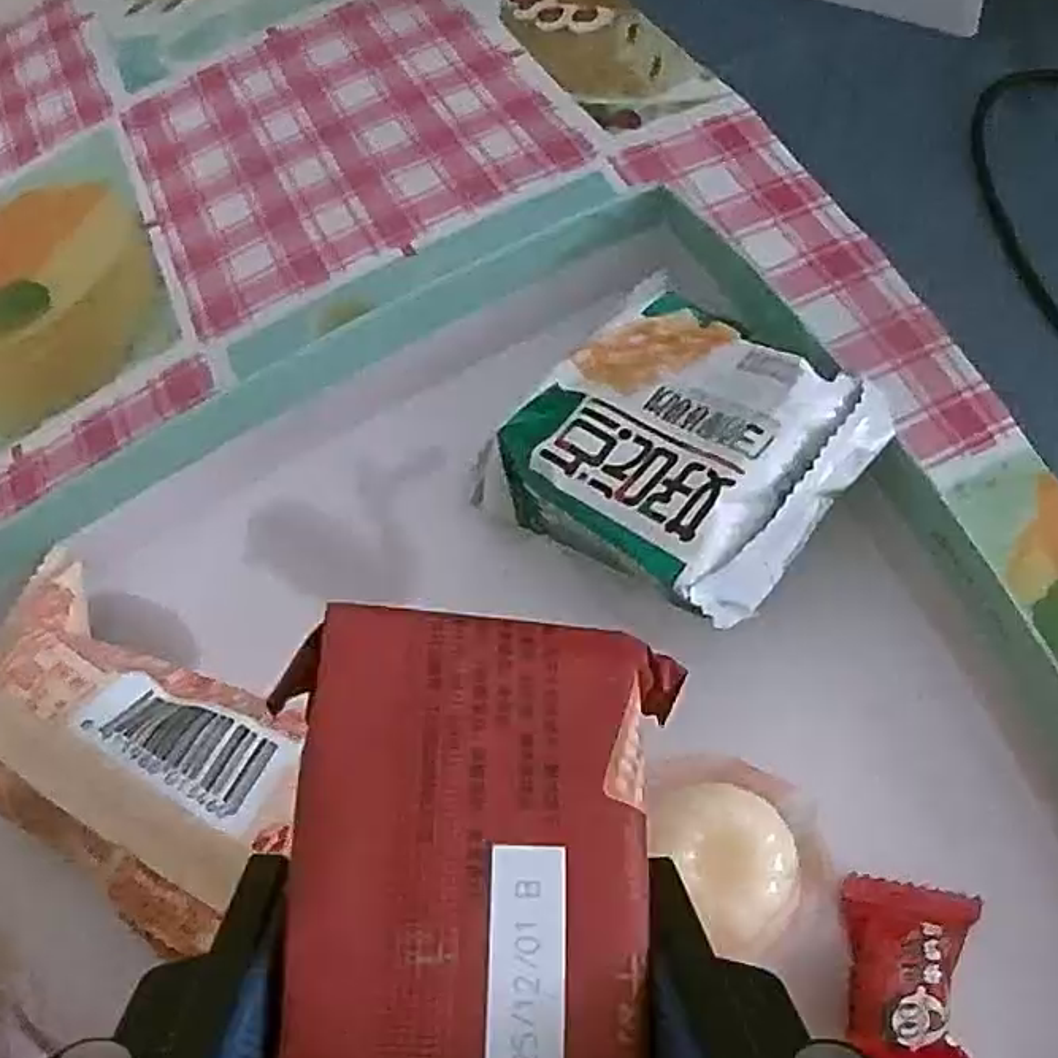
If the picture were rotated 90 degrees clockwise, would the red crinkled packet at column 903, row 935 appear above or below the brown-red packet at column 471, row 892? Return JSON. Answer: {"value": "below"}
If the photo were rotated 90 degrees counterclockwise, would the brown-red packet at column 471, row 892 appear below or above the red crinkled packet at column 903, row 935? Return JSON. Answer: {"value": "below"}
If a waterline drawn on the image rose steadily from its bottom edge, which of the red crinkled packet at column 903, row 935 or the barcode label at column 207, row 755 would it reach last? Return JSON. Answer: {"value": "the barcode label"}
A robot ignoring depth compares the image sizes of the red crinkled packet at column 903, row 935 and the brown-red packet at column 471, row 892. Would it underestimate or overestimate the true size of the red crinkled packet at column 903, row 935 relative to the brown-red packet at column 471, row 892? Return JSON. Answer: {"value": "underestimate"}
